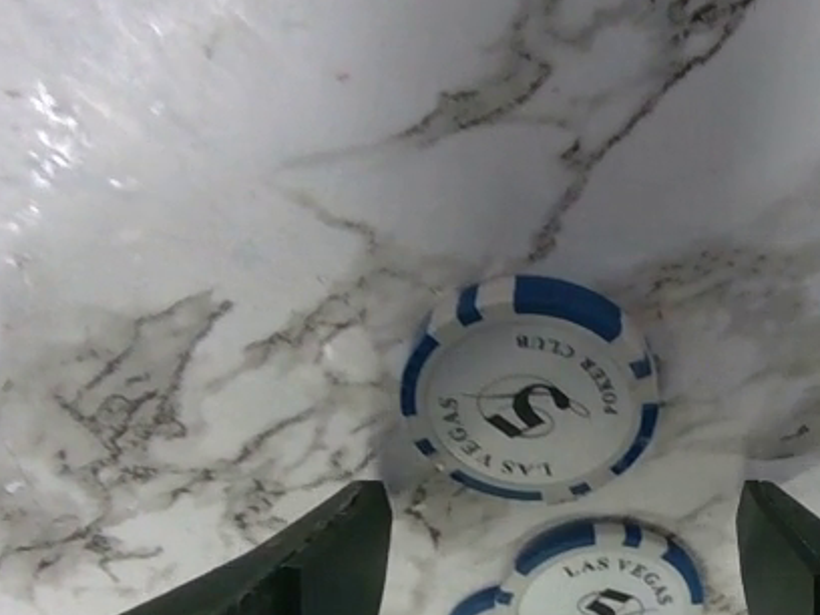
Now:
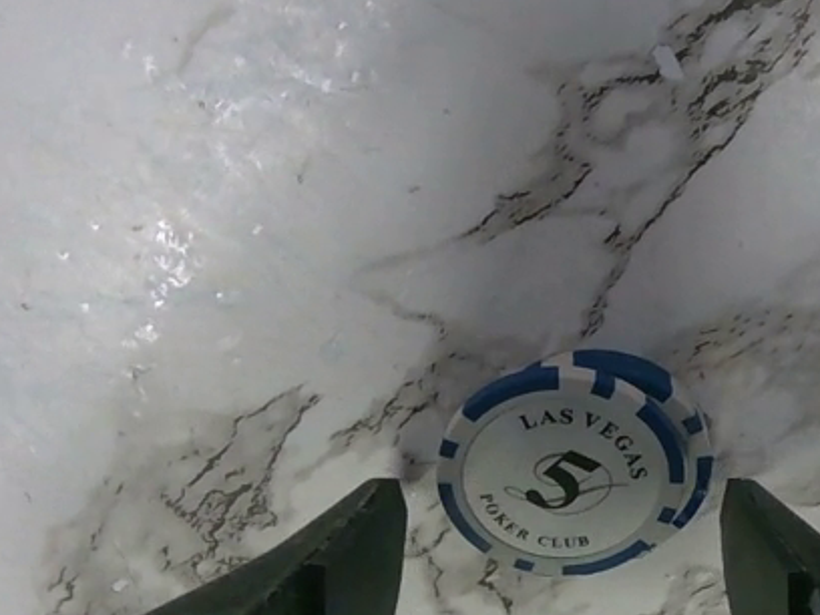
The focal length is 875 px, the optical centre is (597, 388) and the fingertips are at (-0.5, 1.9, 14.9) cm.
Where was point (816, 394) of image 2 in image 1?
[783, 345]
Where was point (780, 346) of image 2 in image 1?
[749, 290]
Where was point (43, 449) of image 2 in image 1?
out of view
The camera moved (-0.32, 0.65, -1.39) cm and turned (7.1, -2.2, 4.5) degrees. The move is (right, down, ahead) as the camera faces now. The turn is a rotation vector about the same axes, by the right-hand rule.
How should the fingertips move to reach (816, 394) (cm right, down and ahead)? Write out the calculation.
Same point in image 1: (783, 345)
Lens distortion: small
Corrected for the turn = (783, 345) rotated by (-7.1, 2.2, -4.5) degrees = (819, 438)
Parallax in y = 438 - 394 = 44 px
Pixels from centre = 438 - 388 = 50 px
Depth = (focal length · move down - pixels from centre · move ahead) / parallax = (875 · 0.65 - 50 · (-1.39)) / 44 = (568.75 - (-69.5)) / 44 = 638.25 / 44 = 14.5 cm
Right of the camera = (x - centre x) · depth / focal length = (816 - 597) · 14.5 / 875 = 3.6 cm
Down from the camera = (y - centre y) · depth / focal length = (394 - 388) · 14.5 / 875 = 0.1 cm
From the fingertips = (right, down, depth) - fingertips = (3.6, 0.1, 14.5) - (-0.5, 1.9, 14.9) = (4.1, -1.8, -0.4) cm
Would closing now pinch that exact spot? maybe
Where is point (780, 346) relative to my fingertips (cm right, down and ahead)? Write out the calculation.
Same point in image 1: (749, 290)
Lens distortion: small
Corrected for the turn = (749, 290) rotated by (-7.1, 2.2, -4.5) degrees = (779, 385)
Parallax in y = 385 - 346 = 39 px
Pixels from centre = 385 - 388 = -3 px
Depth = (focal length · move down - pixels from centre · move ahead) / parallax = (875 · 0.65 - (-3) · (-1.39)) / 39 = (568.75 - 4.17) / 39 = 564.58 / 39 = 14.5 cm
Right of the camera = (x - centre x) · depth / focal length = (780 - 597) · 14.5 / 875 = 3.0 cm
Down from the camera = (y - centre y) · depth / focal length = (346 - 388) · 14.5 / 875 = -0.7 cm
From the fingertips = (right, down, depth) - fingertips = (3.0, -0.7, 14.5) - (-0.5, 1.9, 14.9) = (3.5, -2.6, -0.4) cm
Would closing now pinch that exact spot? no
